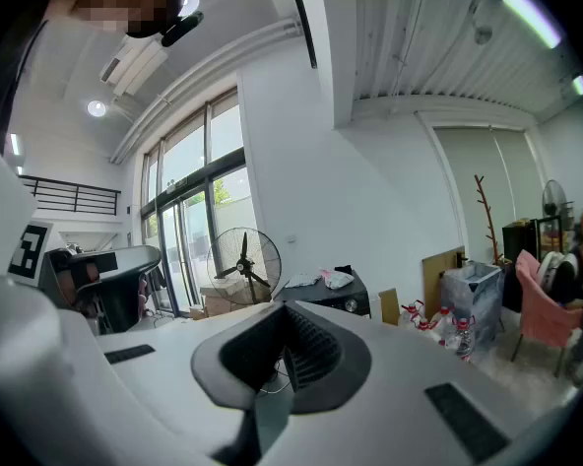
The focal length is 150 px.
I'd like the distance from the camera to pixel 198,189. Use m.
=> 2.71m
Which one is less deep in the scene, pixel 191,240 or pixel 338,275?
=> pixel 338,275
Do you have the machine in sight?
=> yes
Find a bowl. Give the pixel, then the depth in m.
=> not in the image
